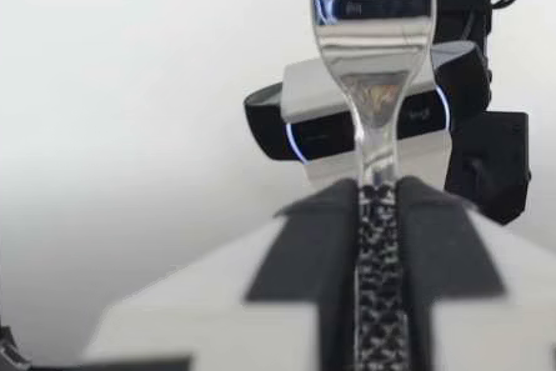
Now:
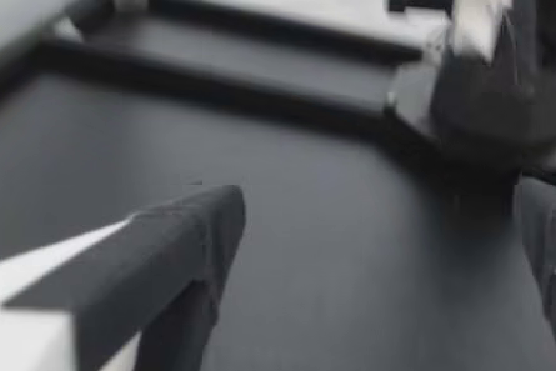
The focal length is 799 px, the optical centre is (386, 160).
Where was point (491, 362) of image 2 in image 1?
out of view
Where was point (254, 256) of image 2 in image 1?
out of view
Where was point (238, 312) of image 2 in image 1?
out of view
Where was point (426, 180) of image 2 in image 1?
out of view
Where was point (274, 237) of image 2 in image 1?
out of view
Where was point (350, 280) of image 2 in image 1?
out of view
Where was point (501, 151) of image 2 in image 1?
out of view
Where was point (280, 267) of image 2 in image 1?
out of view
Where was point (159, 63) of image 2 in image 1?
out of view
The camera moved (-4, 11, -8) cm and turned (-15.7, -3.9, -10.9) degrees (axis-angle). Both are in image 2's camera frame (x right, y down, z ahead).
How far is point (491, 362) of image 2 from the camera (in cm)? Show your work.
Same point in image 1: out of view, so can't triangulate
Depth by eye ≈ 47.5 cm
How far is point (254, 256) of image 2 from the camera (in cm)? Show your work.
Same point in image 1: out of view, so can't triangulate
Depth by eye ≈ 52.5 cm
